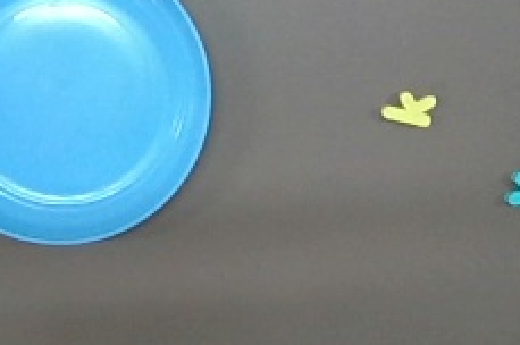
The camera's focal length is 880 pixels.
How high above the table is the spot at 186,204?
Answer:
0.0 cm
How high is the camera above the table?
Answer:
59.4 cm
